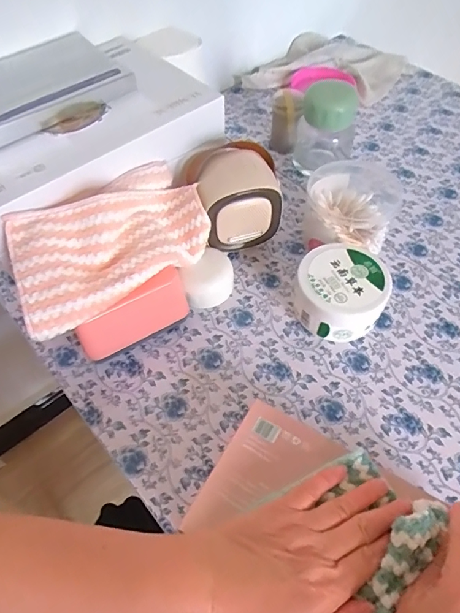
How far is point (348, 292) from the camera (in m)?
0.428
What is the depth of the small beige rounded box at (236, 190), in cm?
50.2
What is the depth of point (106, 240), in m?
0.384
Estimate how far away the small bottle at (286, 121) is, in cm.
62.1
